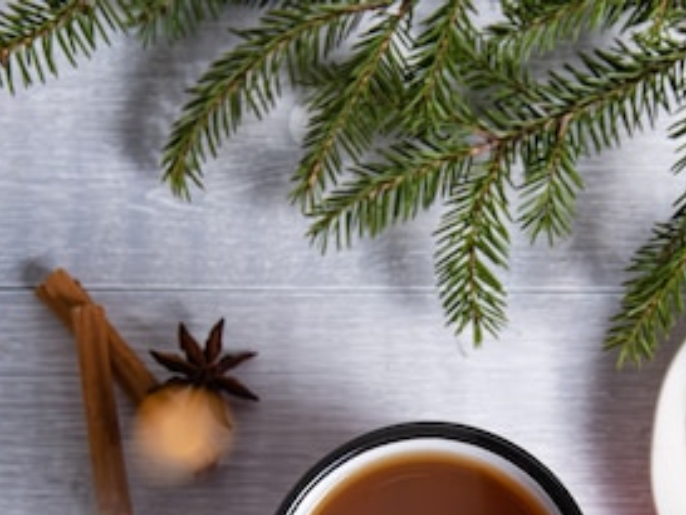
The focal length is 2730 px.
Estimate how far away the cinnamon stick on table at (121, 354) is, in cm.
77.5
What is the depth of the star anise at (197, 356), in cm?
77.0
